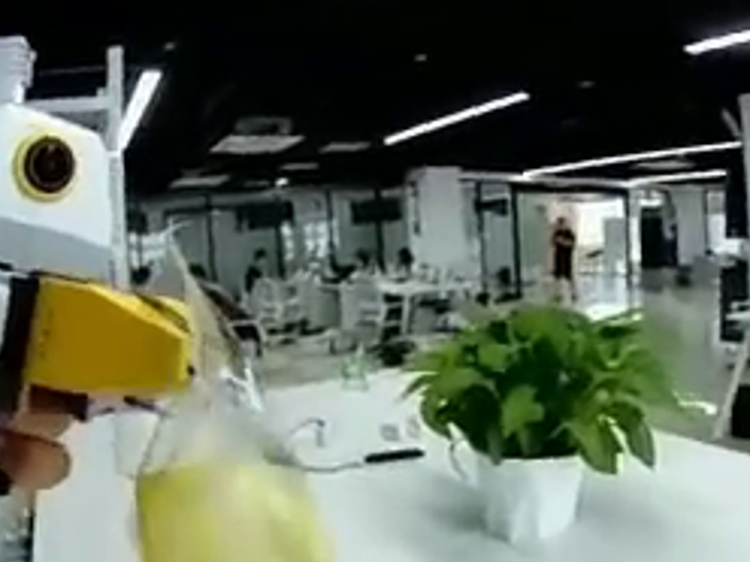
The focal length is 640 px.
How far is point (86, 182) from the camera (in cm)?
23.3
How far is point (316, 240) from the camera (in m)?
5.96
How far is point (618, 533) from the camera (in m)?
0.80
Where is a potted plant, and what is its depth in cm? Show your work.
Pixel: (554, 391)
Opposite edges: (500, 314), (594, 470)
Span in pixels = √((594 − 500)² + (470 − 314)²) = 182 px
Physical span ≈ 23.0 cm
Depth = focal length × physical span ÷ span in pixels = 640 × 23.0 ÷ 182 = 80.9 cm
